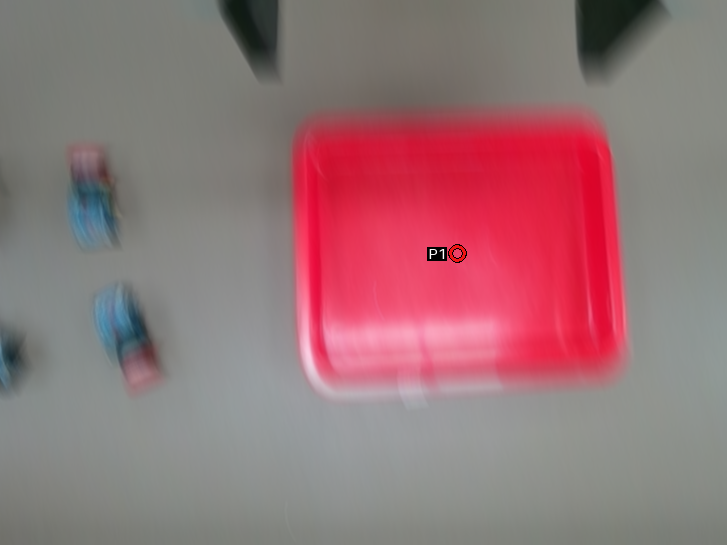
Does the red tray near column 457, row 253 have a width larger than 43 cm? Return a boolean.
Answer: False
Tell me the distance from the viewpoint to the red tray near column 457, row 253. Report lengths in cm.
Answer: 53.9 cm
